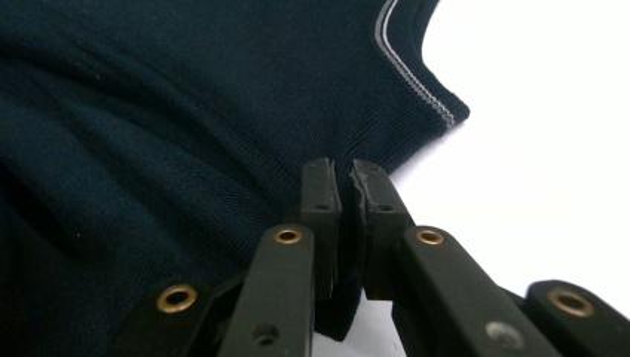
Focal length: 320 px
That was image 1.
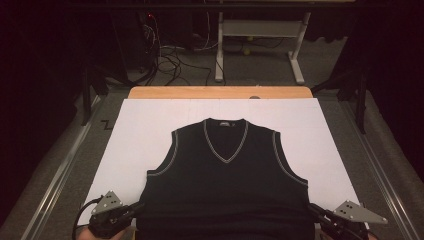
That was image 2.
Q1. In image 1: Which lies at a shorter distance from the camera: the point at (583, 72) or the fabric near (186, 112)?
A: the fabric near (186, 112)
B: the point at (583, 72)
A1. A

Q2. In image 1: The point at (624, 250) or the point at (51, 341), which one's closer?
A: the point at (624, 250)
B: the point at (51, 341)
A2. B

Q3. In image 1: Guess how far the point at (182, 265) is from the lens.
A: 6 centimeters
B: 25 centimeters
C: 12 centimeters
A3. C

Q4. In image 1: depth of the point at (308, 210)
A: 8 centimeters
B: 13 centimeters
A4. A

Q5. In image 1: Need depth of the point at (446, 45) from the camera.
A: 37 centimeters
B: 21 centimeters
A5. B

